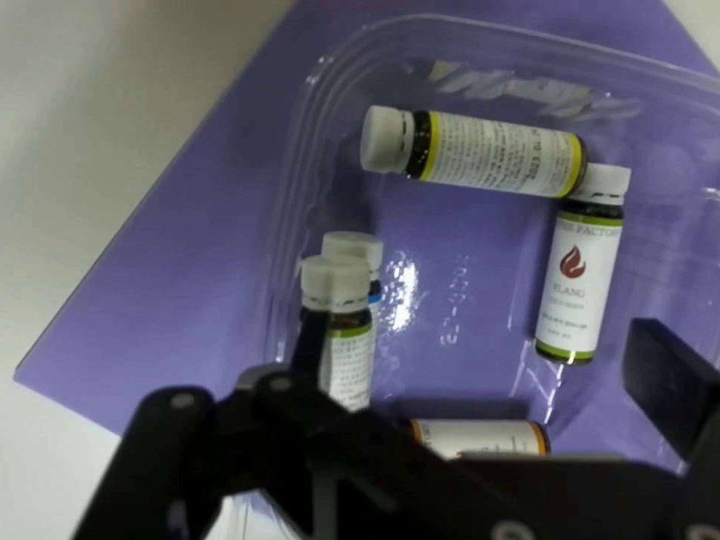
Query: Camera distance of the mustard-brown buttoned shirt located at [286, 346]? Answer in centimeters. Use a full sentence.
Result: I'd need a view that shows the mustard-brown buttoned shirt, and this one doesn't.
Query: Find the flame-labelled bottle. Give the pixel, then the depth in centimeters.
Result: [581, 285], 21.3 cm
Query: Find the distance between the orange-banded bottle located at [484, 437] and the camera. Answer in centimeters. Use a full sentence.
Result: The orange-banded bottle located at [484, 437] is at a depth of 22.2 cm.
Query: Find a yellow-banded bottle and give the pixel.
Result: [502, 154]
